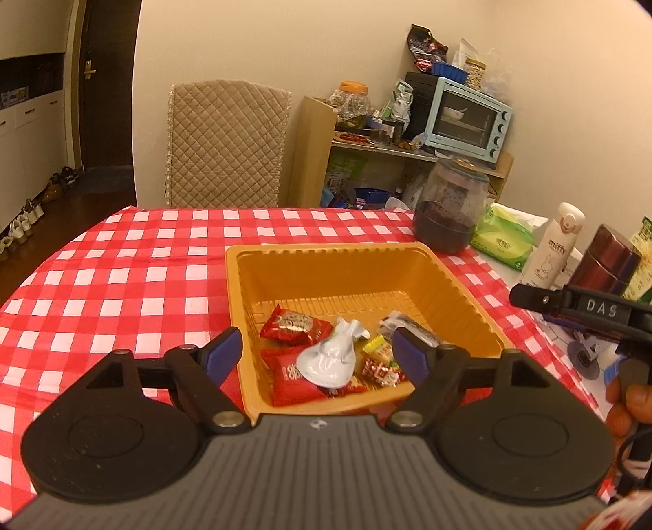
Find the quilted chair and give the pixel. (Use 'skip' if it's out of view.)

(225, 143)

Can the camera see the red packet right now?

yes

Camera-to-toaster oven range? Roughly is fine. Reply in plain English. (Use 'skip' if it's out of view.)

Along the camera's viewing axis, the toaster oven is 111 cm out.

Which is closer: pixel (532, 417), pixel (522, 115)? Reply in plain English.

Looking at pixel (532, 417) and pixel (522, 115), what sits nearer the lens is pixel (532, 417).

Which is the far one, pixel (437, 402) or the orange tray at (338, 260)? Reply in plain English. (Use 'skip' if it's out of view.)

Of the pair pixel (437, 402) and the orange tray at (338, 260), the one farther out is the orange tray at (338, 260).

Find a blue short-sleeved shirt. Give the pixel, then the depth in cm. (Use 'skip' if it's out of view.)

skip

